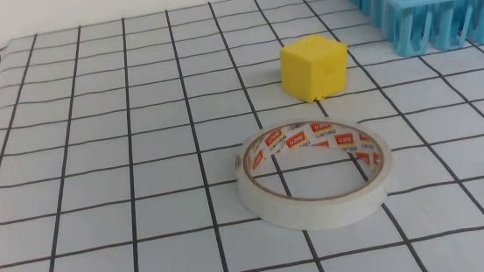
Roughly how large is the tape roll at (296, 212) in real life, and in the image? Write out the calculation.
Actual span ~ 9.2 cm
Edges: (235, 173), (389, 173)
Span in pixels = 389 - 235 = 154 px
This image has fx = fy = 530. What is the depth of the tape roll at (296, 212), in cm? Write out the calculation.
Distance from the camera = focal length * actual span / span in pixels = 530 * 9.2 / 154 = 31.7 cm
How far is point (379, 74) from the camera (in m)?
0.45
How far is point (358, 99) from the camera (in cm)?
42.1
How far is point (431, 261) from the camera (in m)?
0.28
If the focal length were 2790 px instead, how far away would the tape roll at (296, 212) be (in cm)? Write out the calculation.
Distance from the camera = focal length * actual span / span in pixels = 2790 * 9.2 / 154 = 166.7 cm
